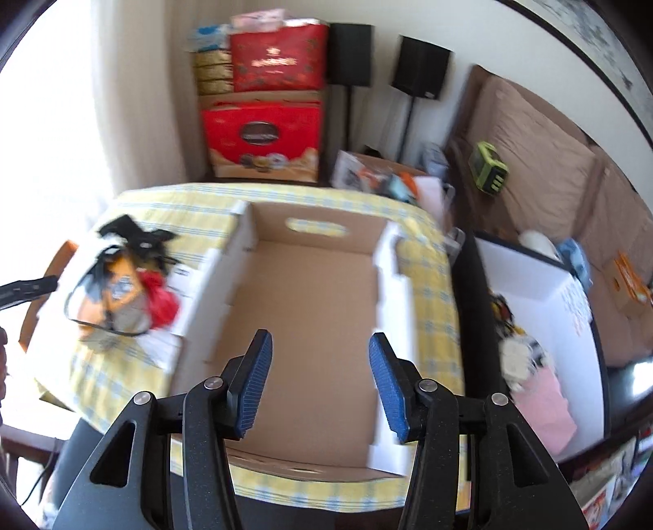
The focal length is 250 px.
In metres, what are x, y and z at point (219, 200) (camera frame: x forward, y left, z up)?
(0.366, 0.161, 0.113)

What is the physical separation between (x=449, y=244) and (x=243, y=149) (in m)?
0.60

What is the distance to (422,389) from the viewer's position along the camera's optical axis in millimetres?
71

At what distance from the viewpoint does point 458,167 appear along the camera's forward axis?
25.21 inches

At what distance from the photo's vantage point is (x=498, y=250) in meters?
0.33

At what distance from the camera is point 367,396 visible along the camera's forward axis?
8.06 inches

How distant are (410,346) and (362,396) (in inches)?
2.77

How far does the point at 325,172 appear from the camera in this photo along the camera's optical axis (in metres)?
0.75

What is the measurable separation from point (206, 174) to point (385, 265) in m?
0.73

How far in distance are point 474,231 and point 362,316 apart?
8.57 inches

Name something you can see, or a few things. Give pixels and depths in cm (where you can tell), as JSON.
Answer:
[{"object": "open cardboard tray", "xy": [310, 326], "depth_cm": 24.5}, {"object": "brown sofa", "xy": [551, 171]}, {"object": "white bin", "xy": [563, 310]}]

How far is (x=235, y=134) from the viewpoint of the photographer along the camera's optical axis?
595 mm

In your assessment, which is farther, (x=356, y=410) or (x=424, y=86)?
(x=424, y=86)

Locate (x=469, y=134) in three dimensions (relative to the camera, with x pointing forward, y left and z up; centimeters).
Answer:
(76.3, -58.7, 54.2)

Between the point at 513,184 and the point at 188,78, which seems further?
the point at 513,184

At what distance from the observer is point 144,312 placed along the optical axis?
219mm

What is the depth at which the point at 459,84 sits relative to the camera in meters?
0.68

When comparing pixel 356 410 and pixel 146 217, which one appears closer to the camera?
pixel 356 410
